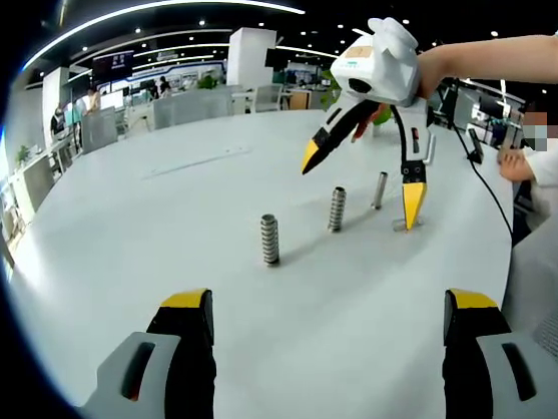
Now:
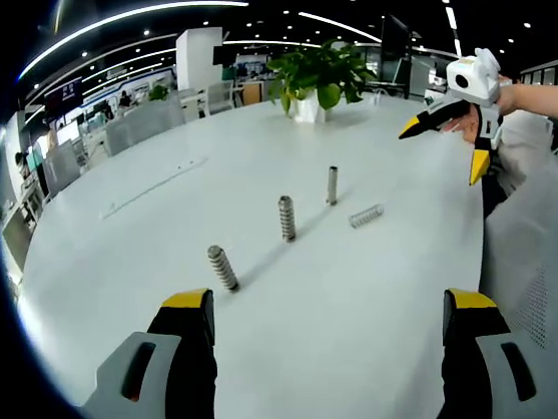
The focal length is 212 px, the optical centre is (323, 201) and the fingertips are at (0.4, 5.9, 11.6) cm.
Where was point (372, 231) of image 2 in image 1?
[410, 238]
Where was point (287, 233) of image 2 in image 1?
[333, 223]
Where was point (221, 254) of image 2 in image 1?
[274, 223]
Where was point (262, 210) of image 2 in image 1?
[303, 203]
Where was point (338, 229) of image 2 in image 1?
[379, 230]
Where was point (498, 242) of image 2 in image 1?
[523, 268]
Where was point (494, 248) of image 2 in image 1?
[519, 273]
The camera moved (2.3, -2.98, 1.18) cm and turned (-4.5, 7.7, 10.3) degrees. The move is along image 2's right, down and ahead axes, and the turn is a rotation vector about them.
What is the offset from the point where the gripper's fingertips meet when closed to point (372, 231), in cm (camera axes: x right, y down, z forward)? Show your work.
Same point in image 1: (410, 238)
Lens distortion: small
Without the rotation = (410, 238) rotated by (4.5, -7.7, -10.3) degrees = (381, 207)
Parallax in y = 207 − 231 = -24 px
Pixels from centre = 207 − 201 = 6 px
Depth = (focal length × move down − pixels from centre × move ahead) / parallax = (212 × (-2.98) − 6 × 1.18) / (-24) = (-631.76 − 7.08) / (-24) = -638.84 / (-24) = 26.6 cm
Right of the camera ≈ 6.3 cm
Down from the camera ≈ 3.8 cm
From the fingertips = (right, down, depth) − fingertips = (6.3, 3.8, 26.6) − (0.4, 5.9, 11.6) = (5.9, -2.1, 15.0) cm
Would the fingertips close on that exact spot? no
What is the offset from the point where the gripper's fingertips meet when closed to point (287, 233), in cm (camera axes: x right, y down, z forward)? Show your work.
Same point in image 1: (333, 223)
Lens distortion: small
Without the rotation = (333, 223) rotated by (4.5, -7.7, -10.3) degrees = (307, 207)
Parallax in y = 207 − 233 = -26 px
Pixels from centre = 207 − 201 = 6 px
Depth = (focal length × move down − pixels from centre × move ahead) / parallax = (212 × (-2.98) − 6 × 1.18) / (-26) = (-631.76 − 7.08) / (-26) = -638.84 / (-26) = 24.6 cm
Right of the camera = (x − centre x) × depth / focal length = (287 − 323) × 24.6 / 212 = -4.2 cm
Down from the camera = (y − centre y) × depth / focal length = (233 − 201) × 24.6 / 212 = 3.7 cm
From the fingertips = (right, down, depth) − fingertips = (-4.2, 3.7, 24.6) − (0.4, 5.9, 11.6) = (-4.6, -2.2, 13.0) cm
Would the fingertips close on that exact spot? no
